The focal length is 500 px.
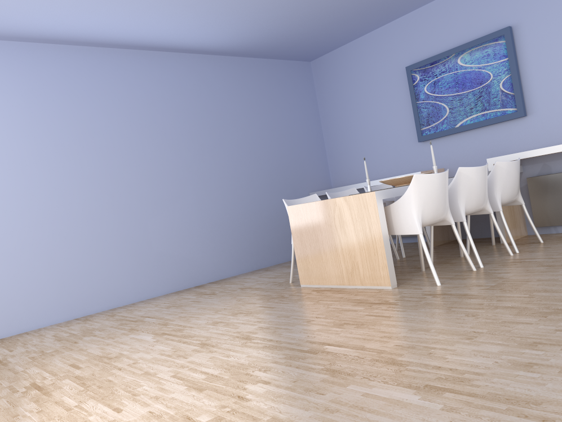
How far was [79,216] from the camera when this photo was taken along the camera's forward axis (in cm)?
493

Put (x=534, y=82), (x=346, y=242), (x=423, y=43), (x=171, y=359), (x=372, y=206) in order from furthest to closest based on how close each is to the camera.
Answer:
(x=423, y=43) > (x=534, y=82) > (x=346, y=242) > (x=372, y=206) > (x=171, y=359)

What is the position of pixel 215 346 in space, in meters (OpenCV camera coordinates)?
(-0.38, 0.78, 2.88)

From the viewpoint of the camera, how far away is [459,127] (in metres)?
5.49

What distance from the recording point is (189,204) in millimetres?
5713

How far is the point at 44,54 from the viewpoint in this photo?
488 cm

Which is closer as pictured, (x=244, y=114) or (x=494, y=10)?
(x=494, y=10)

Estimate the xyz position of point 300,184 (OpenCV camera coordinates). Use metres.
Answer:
(0.26, -0.36, 6.81)

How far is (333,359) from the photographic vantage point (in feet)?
7.51

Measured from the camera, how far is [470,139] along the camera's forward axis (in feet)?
18.0

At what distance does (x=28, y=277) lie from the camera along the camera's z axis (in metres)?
4.59

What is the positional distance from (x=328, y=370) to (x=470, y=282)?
5.41 ft

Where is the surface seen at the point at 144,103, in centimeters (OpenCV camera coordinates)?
(-150, -118, 549)

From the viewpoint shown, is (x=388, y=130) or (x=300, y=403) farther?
(x=388, y=130)

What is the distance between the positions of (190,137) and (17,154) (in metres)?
1.86

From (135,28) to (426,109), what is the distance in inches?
130

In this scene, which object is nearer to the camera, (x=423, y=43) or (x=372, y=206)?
(x=372, y=206)

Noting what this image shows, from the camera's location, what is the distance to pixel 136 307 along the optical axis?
4.88 meters

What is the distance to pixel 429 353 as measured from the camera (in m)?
2.14

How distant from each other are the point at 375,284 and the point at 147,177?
288cm

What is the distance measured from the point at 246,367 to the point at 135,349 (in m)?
1.07

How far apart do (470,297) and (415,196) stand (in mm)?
868

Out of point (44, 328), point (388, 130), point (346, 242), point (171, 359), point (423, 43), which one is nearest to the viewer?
point (171, 359)
